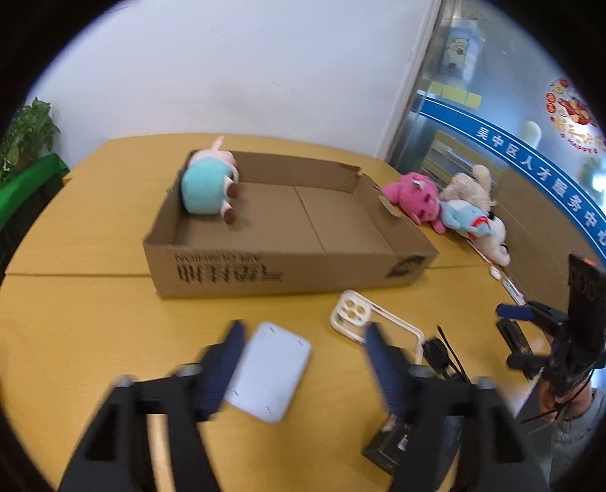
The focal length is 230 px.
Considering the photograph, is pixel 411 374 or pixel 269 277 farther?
pixel 269 277

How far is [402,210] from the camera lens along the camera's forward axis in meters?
0.652

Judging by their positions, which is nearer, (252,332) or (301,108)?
(252,332)

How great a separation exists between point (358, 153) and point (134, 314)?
1.145 m

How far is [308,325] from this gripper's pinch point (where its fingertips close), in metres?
0.171

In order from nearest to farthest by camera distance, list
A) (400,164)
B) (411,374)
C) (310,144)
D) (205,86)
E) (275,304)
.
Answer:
(411,374), (275,304), (205,86), (310,144), (400,164)

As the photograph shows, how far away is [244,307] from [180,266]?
10.0 centimetres

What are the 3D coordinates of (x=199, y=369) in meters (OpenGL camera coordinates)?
(-0.038, -0.039, -0.072)

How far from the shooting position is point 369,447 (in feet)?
0.586

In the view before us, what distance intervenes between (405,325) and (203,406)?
0.332m

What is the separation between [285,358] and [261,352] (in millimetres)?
26

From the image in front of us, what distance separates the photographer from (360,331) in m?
0.306

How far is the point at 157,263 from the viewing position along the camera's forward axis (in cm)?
21.7

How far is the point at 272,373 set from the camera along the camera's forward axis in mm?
213

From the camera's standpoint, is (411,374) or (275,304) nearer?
(411,374)

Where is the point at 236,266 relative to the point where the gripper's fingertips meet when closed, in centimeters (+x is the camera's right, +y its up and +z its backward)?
(-7.5, 2.9, -12.2)

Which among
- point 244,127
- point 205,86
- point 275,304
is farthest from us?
point 244,127

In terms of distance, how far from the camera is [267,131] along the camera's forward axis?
0.877 meters

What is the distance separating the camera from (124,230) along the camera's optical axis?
0.322m

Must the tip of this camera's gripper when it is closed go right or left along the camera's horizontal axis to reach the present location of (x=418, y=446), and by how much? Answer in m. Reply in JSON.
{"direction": "right", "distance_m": 0.031}

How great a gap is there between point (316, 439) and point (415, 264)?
0.966ft

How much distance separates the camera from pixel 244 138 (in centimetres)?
82.6

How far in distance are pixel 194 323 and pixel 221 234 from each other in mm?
165

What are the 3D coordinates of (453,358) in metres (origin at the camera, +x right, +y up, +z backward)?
(0.246, -0.160, -0.301)

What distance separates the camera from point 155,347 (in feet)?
0.702

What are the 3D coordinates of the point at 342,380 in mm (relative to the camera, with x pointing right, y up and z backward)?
(45, -141, -247)

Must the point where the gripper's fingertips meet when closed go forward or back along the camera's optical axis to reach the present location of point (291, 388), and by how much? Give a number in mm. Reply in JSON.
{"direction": "forward", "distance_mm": 76}
